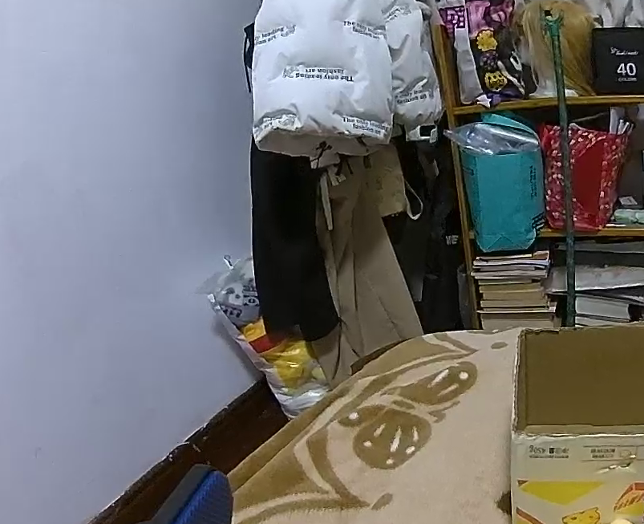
The spot at (500,122) further away than the spot at (297,389)? Reply YES or NO. Answer: NO
Report the depth value at the spot at (292,10). Answer in a sentence. Answer: The spot at (292,10) sits about 0.91 m away.
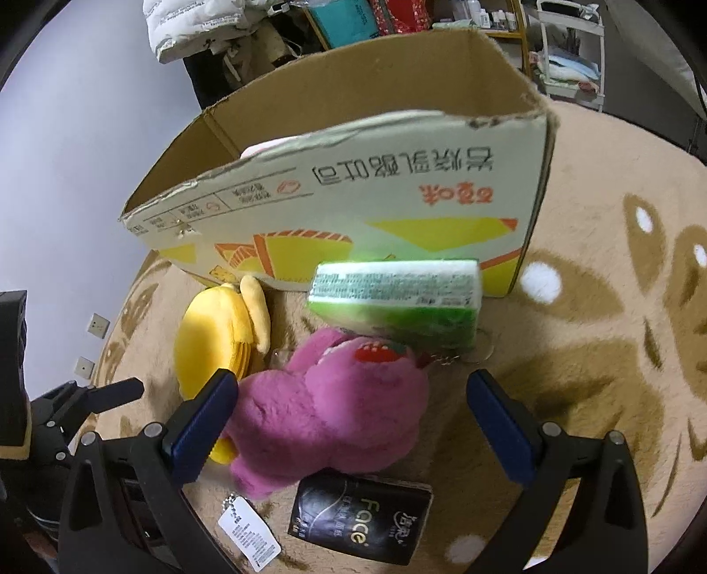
The spot at (490,239) further away than the spot at (459,79)? Reply YES or NO. Answer: NO
Report the depth value at the spot at (357,375). Answer in a sentence. Answer: The spot at (357,375) sits about 0.10 m away.
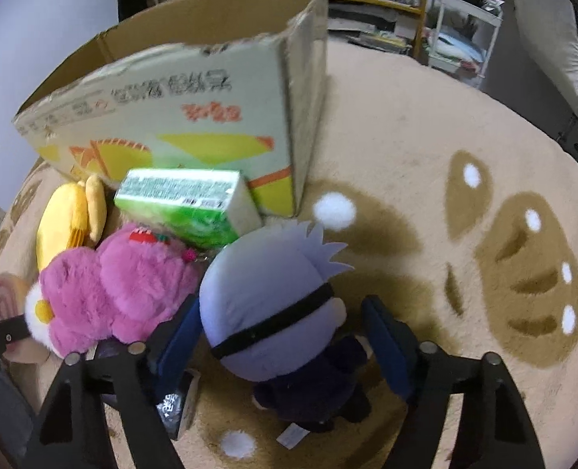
The spot at (300,213) further away than the spot at (273,113)? Reply YES or NO. Answer: YES
Report the depth value at the spot at (325,440). Answer in a sentence. Answer: The spot at (325,440) sits about 0.10 m away.
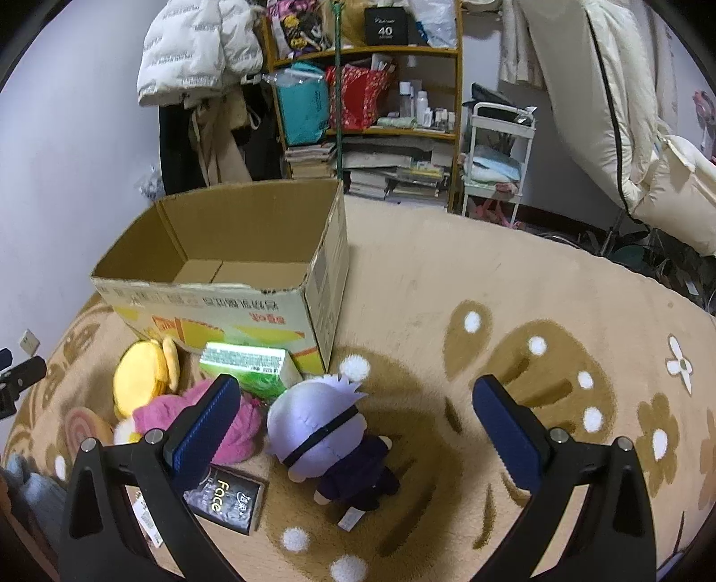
The spot at (251,497) further away than the spot at (227,209)? Reply YES or NO. Answer: NO
Report the depth value at the spot at (164,404). Answer in a sentence. Answer: The spot at (164,404) sits about 0.16 m away.
